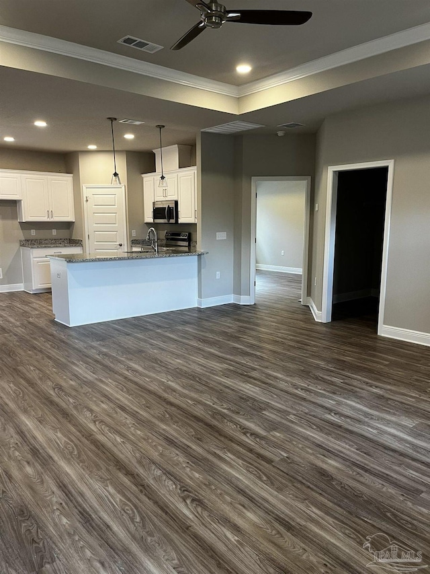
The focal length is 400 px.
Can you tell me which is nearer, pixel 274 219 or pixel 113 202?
pixel 113 202

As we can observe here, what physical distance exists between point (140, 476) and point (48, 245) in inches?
257

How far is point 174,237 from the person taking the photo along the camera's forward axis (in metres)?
7.87

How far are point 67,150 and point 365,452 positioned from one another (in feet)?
25.2

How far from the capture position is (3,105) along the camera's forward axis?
15.6 feet

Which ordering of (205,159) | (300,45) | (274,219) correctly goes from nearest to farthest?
1. (300,45)
2. (205,159)
3. (274,219)

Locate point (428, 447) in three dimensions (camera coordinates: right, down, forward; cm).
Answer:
(139, 104, 261)

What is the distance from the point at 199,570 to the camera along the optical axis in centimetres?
168

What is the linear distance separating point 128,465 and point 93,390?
1209 millimetres

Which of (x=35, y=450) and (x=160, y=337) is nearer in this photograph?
(x=35, y=450)

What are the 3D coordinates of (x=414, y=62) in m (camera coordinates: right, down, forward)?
(1.79, -2.01, 3.60)

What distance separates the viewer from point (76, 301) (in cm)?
547

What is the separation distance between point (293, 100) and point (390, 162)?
1349 mm

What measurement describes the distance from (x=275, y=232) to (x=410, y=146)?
6.67 meters

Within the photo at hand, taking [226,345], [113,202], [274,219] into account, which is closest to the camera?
[226,345]

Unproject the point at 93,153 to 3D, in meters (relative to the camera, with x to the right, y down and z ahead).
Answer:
(-2.45, -2.67, 8.06)

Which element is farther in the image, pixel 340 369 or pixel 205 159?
pixel 205 159

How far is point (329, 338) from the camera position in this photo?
497 centimetres

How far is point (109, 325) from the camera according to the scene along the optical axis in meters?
5.58

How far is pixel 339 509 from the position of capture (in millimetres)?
2045

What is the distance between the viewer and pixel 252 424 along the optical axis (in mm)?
2898

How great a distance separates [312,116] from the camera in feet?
17.2

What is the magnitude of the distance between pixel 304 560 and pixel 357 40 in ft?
13.6
